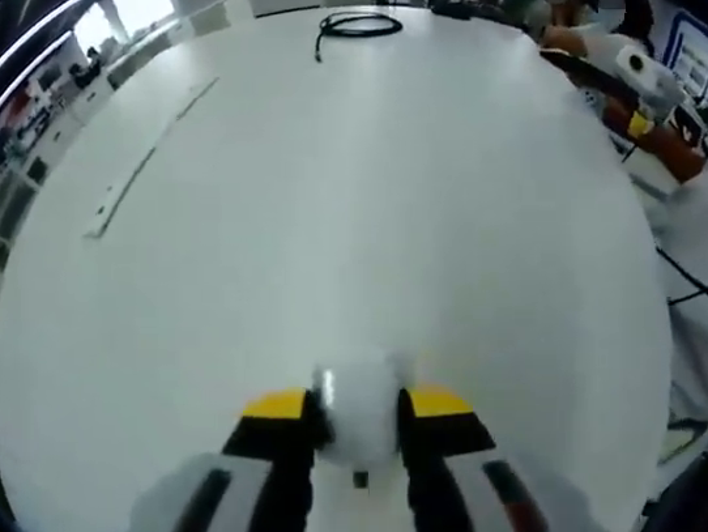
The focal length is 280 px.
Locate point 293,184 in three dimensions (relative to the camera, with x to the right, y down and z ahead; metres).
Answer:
(-0.046, -0.061, 0.200)

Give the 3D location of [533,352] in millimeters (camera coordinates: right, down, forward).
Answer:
(107, 52, 133)

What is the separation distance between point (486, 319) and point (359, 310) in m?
0.075

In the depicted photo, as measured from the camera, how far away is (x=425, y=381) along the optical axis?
0.135 m

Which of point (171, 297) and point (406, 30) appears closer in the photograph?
point (171, 297)

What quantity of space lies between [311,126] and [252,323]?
0.181 m

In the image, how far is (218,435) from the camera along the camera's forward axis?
0.127 m

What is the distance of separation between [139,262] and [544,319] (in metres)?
0.310

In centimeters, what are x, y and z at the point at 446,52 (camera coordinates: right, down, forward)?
(13.6, -31.3, 29.9)

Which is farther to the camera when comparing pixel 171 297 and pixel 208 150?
pixel 208 150

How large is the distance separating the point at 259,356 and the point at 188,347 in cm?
5.4

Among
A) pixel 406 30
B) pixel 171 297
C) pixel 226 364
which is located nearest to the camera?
pixel 226 364

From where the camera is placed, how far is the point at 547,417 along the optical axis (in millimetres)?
114

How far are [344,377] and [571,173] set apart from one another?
0.855 feet

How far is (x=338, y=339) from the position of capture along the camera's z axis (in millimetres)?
149

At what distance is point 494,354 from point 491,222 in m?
0.089

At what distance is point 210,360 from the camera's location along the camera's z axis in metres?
0.148

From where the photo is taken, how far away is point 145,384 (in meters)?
0.141

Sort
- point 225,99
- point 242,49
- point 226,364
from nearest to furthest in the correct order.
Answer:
point 226,364
point 225,99
point 242,49

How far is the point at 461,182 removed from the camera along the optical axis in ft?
0.618

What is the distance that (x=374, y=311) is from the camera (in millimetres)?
154

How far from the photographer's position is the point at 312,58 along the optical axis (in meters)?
0.310

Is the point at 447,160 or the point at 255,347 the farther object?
the point at 447,160
